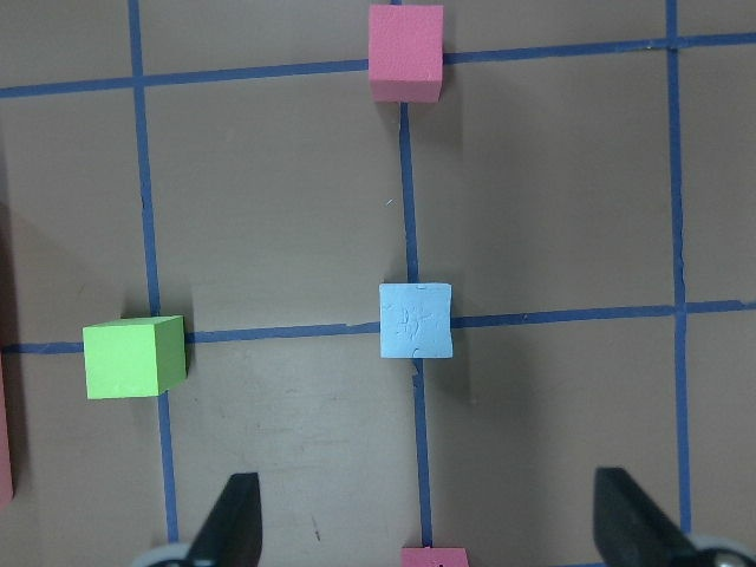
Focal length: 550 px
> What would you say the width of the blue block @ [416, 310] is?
About 5.6cm.
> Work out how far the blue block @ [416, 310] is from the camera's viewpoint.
About 44.6cm.
